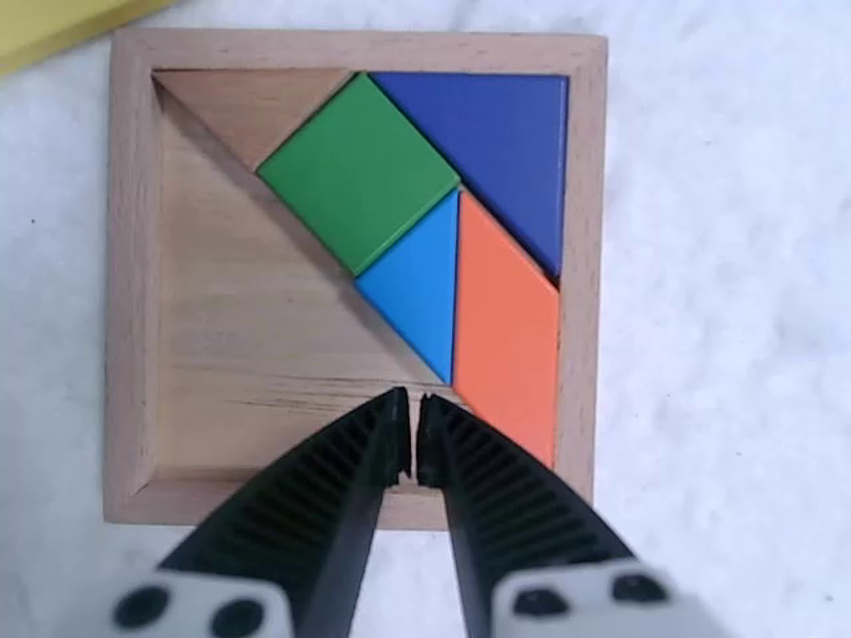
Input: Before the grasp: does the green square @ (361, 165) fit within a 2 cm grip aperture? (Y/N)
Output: N
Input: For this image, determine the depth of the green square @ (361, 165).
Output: Maybe 141 mm.
